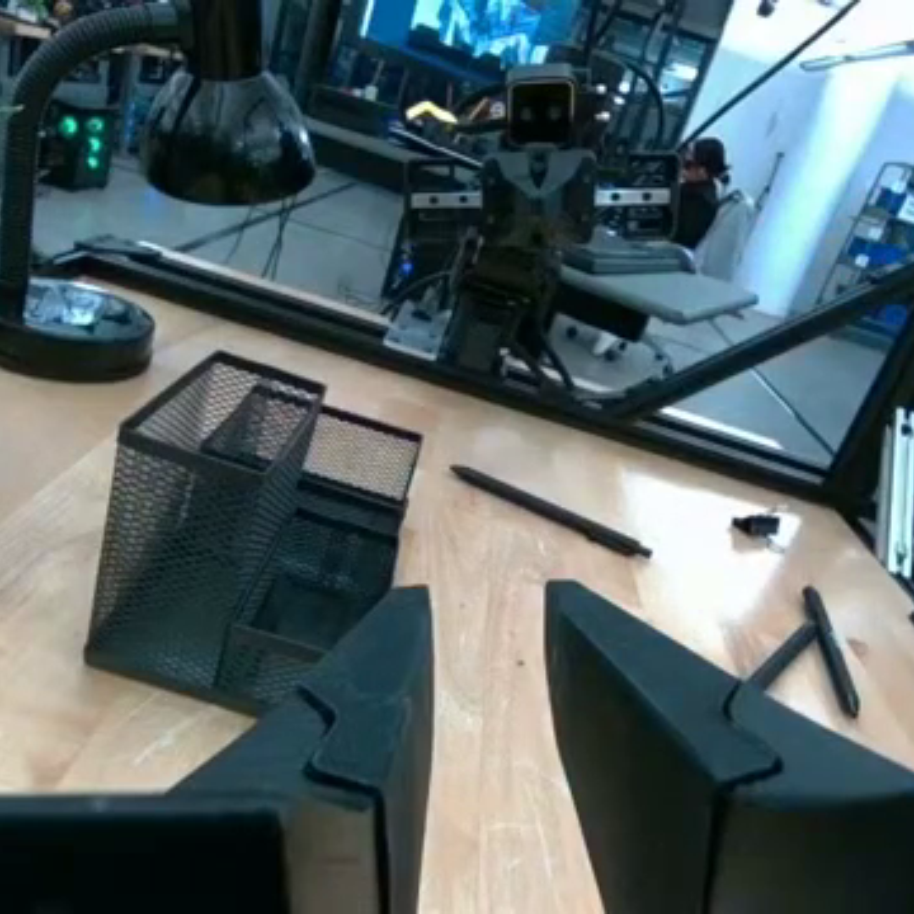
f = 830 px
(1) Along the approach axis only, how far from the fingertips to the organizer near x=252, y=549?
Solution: 0.17 metres
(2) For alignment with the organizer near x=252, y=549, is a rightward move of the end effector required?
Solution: no
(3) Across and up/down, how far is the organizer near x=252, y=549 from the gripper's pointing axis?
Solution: 0.06 metres left and 0.07 metres down
